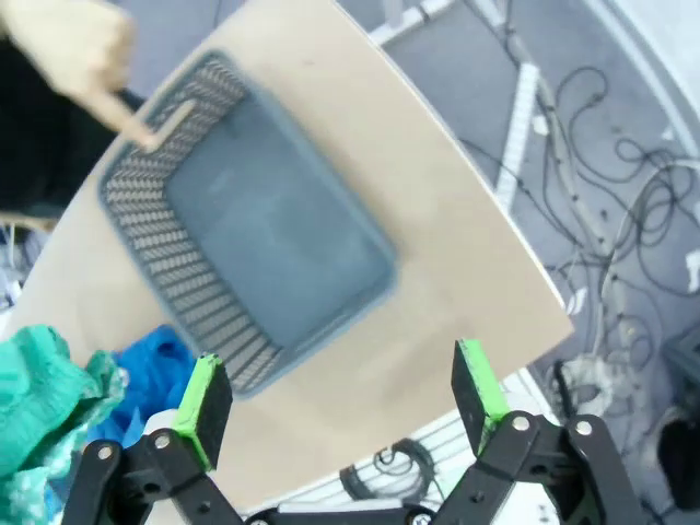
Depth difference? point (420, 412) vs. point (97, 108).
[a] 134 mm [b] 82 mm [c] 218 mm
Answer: c
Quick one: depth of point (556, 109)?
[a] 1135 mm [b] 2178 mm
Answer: a
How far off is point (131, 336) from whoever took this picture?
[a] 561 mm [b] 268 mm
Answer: a
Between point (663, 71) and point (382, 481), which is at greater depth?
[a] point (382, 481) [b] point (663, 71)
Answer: b
